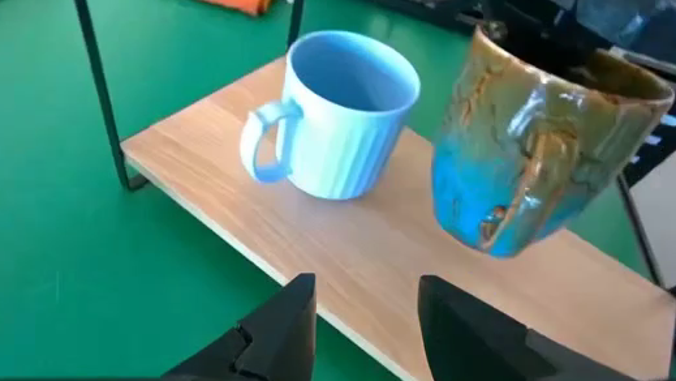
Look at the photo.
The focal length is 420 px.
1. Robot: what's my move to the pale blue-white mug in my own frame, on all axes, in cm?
Left 0.9 cm, up 2.7 cm, forward 16.0 cm.
